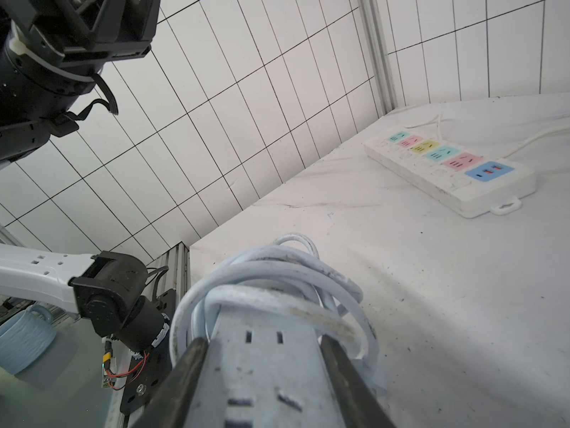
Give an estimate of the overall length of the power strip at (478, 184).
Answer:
I make the power strip at (478, 184) about 27.6 cm.
